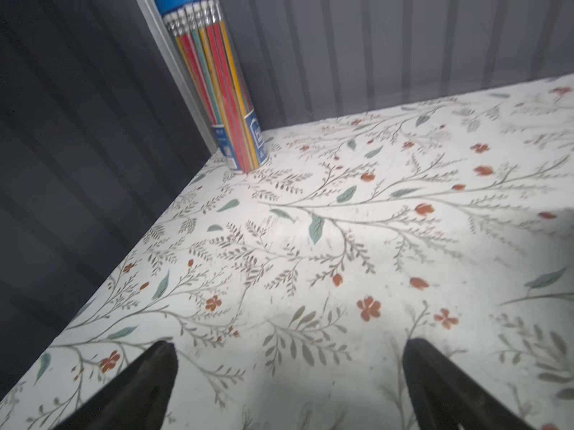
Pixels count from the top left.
As seen in the photo, which lies farther from the camera: the point at (207, 231) or the point at (116, 221)?
point at (116, 221)
Camera-to-point at (354, 369) range in cm? Number only.
14.5
What is the distance between the camera and the pencil tube seen at (224, 91) in cm? Number only.
30.2
Depth to the point at (280, 144), please. (in cm) Number only.
40.8
What's the z-distance of the point at (434, 397) from the camera in cm? Number only.
7.9
